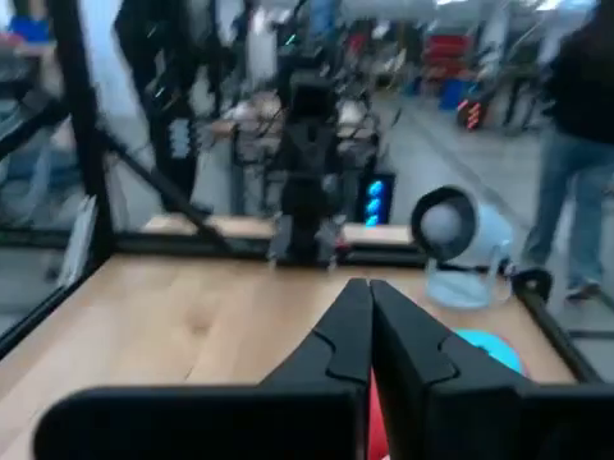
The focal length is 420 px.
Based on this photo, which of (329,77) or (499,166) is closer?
(329,77)

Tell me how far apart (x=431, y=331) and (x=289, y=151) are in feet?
1.420

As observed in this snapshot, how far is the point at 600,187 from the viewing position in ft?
6.405

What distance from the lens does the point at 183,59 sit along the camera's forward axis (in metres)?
1.959

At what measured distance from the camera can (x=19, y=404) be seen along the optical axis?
0.465m

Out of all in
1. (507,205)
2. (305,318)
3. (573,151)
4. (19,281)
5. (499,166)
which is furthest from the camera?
(499,166)

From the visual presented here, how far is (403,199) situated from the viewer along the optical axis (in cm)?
318.1

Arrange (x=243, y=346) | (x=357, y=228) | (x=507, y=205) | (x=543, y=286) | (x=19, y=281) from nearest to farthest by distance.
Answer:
(x=243, y=346)
(x=543, y=286)
(x=357, y=228)
(x=19, y=281)
(x=507, y=205)

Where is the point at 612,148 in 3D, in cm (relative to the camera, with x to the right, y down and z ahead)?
(143.9, -38.3, 185.4)

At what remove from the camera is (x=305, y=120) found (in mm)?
498

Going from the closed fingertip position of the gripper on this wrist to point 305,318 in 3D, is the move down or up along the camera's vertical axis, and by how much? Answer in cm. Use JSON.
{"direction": "down", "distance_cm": 11.2}

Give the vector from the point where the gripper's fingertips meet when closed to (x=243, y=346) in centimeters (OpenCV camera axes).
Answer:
(-9.9, 13.6, 44.4)

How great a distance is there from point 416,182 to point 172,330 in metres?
3.272

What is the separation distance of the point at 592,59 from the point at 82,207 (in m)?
2.063

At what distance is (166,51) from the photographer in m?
1.893

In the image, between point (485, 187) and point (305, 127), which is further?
point (485, 187)

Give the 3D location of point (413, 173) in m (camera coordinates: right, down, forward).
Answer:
(1.005, -0.534, 3.839)

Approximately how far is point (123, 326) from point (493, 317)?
21.13 inches

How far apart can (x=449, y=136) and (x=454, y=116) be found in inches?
14.11

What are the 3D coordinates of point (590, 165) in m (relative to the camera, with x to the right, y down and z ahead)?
(1.388, -0.316, 1.935)

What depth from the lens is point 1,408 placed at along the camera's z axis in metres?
0.462

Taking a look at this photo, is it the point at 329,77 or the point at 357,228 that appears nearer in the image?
the point at 329,77

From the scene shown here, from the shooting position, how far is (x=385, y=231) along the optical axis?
86.4cm

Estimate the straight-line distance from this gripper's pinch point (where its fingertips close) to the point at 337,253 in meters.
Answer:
0.652

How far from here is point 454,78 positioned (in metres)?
4.899

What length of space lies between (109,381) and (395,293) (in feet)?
1.636

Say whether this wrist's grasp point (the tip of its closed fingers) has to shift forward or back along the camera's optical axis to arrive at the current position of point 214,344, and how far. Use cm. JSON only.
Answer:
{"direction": "forward", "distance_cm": 45.0}
